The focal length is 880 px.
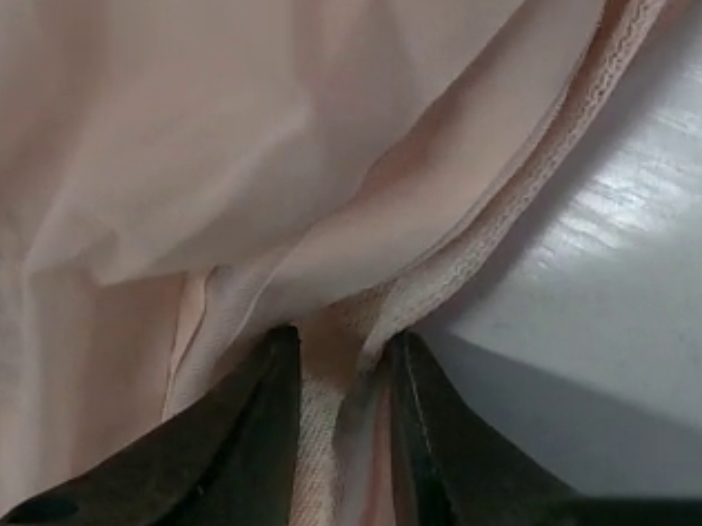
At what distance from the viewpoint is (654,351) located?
121 millimetres

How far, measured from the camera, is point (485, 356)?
13.9 cm

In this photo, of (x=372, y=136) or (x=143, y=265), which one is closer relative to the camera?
(x=372, y=136)

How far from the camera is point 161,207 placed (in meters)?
0.14

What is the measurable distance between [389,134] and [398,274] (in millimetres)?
24

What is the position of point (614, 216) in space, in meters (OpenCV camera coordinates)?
(0.037, -0.007, 0.121)

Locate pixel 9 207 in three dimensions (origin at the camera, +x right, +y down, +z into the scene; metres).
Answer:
(-0.065, -0.011, 0.167)

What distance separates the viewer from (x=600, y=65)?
0.11 meters

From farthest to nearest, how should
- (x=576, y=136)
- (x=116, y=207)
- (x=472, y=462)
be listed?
(x=116, y=207) → (x=576, y=136) → (x=472, y=462)

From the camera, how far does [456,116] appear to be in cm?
12.1

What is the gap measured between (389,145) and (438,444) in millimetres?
46

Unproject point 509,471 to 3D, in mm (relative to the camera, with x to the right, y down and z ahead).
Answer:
(16, 21, 87)

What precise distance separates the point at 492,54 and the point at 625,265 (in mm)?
35

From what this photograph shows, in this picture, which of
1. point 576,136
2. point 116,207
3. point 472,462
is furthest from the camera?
point 116,207

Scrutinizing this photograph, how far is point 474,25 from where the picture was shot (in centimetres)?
11.1

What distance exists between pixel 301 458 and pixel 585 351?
0.06 metres

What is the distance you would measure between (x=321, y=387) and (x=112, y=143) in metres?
0.05

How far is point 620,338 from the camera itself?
4.90 inches

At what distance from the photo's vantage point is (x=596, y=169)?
12.2 centimetres

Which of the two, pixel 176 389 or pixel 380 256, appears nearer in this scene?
pixel 380 256

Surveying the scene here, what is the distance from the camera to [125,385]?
6.59 inches

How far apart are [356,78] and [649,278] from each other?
1.92 inches
